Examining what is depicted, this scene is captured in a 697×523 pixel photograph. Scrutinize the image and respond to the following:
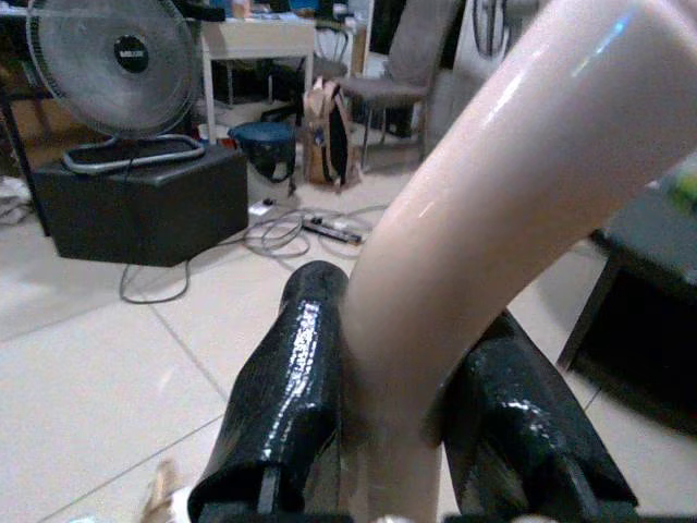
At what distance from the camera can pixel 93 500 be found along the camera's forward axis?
78.2cm

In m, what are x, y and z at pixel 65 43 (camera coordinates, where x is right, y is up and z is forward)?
(-0.672, 0.505, 1.041)

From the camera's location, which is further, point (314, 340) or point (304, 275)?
point (304, 275)

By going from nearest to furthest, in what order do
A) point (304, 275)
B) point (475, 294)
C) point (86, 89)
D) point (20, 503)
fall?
point (475, 294) → point (304, 275) → point (20, 503) → point (86, 89)

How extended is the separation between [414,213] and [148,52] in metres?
1.333

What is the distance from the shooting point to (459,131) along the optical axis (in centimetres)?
6.2

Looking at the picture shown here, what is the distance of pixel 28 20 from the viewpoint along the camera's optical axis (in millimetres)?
992

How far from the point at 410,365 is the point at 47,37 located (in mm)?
1297

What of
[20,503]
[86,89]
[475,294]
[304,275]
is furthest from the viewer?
[86,89]

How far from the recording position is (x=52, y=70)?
3.418 ft

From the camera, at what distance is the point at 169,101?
4.051 ft

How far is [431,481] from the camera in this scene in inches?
3.34

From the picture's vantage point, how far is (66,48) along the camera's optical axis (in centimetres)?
104.5

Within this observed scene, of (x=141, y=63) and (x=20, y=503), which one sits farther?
(x=141, y=63)

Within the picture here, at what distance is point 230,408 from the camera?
60 millimetres

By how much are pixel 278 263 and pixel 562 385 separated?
1.352 meters

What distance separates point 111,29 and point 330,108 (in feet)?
2.683

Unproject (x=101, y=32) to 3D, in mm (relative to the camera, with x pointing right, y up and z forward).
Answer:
(-610, 552, 1080)

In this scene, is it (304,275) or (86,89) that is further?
(86,89)

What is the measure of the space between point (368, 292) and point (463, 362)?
0.018 m

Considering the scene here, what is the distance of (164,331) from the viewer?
1.102 metres

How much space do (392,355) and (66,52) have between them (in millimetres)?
1295

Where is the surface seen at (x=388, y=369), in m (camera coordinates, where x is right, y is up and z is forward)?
(0.006, -0.017, 0.067)
